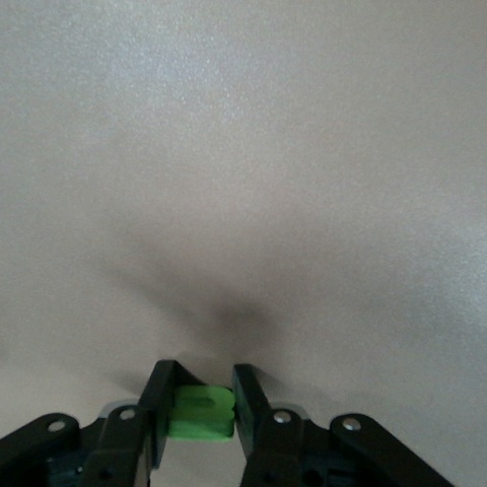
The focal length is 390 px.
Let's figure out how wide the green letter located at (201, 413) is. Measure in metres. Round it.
0.02
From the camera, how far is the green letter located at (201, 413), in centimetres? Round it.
14
